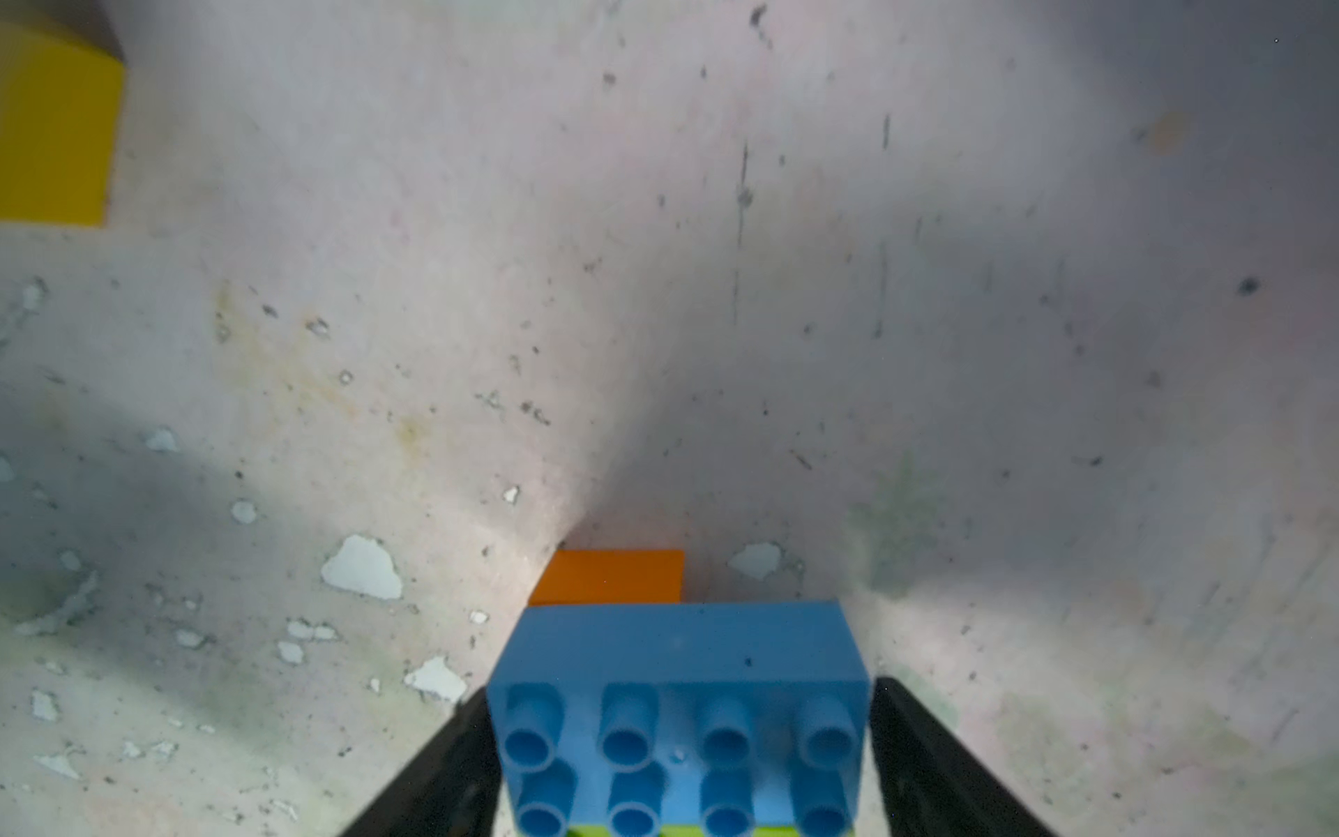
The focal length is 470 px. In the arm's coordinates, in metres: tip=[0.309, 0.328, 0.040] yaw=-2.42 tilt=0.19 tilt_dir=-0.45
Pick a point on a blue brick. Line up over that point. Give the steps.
Blue brick: pixel (682, 646)
Spot straight below the gripper: (679, 700)
Gap right in the picture ≈ 0.001 m
Gap up in the picture ≈ 0.016 m
Picture right, in the arm's axes = (cos(yaw), sin(yaw)) = (cos(-2.42), sin(-2.42)) = (-0.751, -0.661)
Picture up, in the arm's axes = (-sin(yaw), cos(yaw)) = (0.661, -0.751)
Move = gap right * picture right + gap up * picture up = 0.001 * (-0.751, -0.661) + 0.016 * (0.661, -0.751) = (0.010, -0.013) m
Target = tip + move = (0.309, 0.328) + (0.010, -0.013) = (0.319, 0.315) m
Length of the move = sqrt(0.010^2 + (-0.013)^2) = 0.016 m
Lined up to begin with (within 0.02 m)? 0.016 < 0.02, so yes
